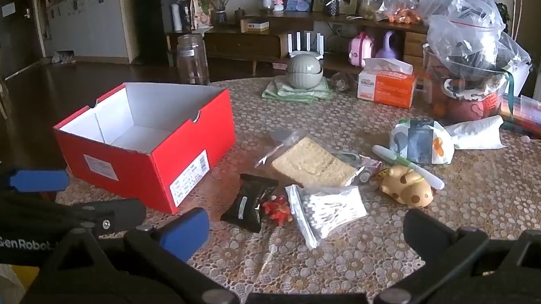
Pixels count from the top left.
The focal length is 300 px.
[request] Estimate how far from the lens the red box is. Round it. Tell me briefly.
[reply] 55 centimetres from the camera.
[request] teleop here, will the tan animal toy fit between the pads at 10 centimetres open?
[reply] yes
